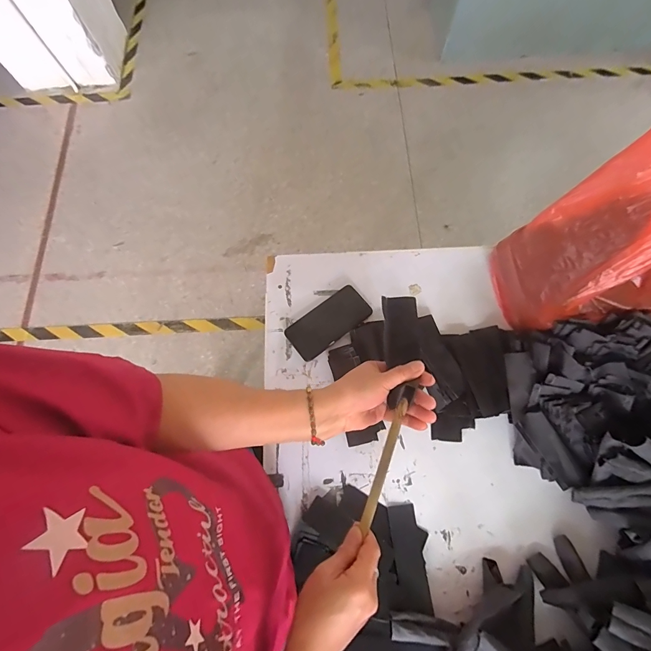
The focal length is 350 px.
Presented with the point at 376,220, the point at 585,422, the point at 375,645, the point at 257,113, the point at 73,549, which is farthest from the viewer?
the point at 257,113

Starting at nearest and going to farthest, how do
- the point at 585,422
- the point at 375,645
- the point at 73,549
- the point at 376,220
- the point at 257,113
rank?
the point at 73,549 < the point at 375,645 < the point at 585,422 < the point at 376,220 < the point at 257,113

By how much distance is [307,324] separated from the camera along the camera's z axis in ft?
2.231

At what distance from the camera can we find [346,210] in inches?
64.82

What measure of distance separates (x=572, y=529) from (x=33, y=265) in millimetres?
2112

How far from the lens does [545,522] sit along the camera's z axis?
57.6 cm

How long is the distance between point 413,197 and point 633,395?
4.438 ft

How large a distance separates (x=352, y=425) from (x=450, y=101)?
6.940 feet

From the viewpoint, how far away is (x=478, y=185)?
176.5 centimetres

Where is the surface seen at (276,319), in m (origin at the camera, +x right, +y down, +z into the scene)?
(-0.098, -0.012, 0.696)

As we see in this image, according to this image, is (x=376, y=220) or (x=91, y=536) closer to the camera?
(x=91, y=536)

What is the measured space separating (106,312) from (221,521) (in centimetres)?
154.7

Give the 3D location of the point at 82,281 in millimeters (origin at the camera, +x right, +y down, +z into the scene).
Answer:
(-1116, -206, 1608)

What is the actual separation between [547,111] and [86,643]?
2623 mm

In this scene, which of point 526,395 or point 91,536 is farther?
point 526,395

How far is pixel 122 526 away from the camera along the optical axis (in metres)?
0.234

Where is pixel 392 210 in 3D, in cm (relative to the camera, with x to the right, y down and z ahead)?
(31.9, -54.4, 164.1)

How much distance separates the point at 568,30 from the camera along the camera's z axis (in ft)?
6.189

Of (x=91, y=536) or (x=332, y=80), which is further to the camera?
(x=332, y=80)

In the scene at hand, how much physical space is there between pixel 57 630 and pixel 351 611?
0.876 feet

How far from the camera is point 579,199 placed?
520 millimetres

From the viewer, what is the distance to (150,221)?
1.687 metres

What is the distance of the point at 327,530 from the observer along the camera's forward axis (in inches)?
22.49
